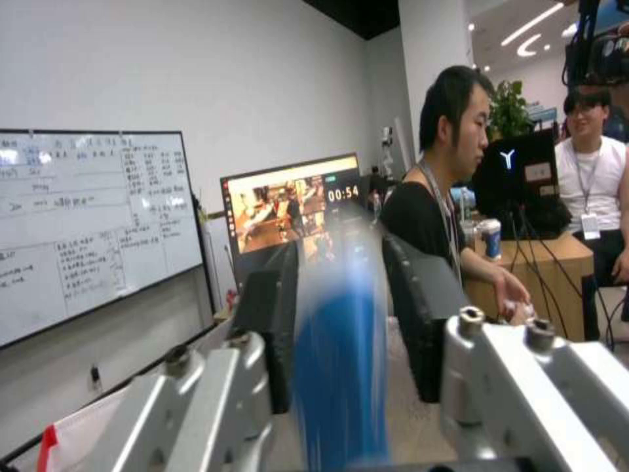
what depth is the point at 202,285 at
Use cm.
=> 304.2
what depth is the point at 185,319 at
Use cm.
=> 287.2
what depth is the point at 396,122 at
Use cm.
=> 558.1
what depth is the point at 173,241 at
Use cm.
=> 257.9
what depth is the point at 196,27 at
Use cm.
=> 301.5
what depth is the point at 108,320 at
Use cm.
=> 230.9
